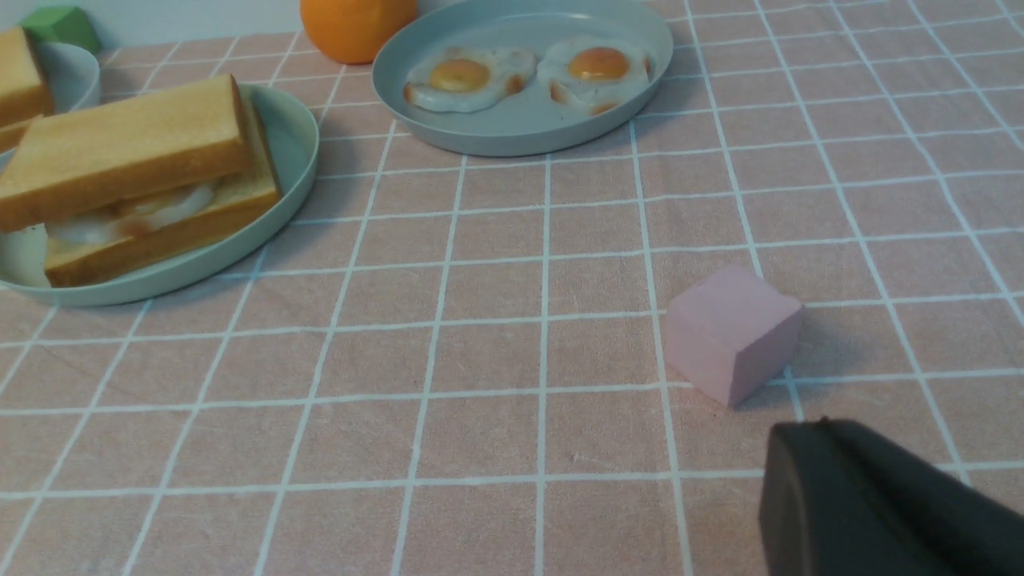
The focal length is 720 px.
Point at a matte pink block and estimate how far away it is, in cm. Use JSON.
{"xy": [734, 321], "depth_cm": 26.0}
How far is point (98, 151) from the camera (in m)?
0.37
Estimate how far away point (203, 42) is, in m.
0.57
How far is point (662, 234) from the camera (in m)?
0.35
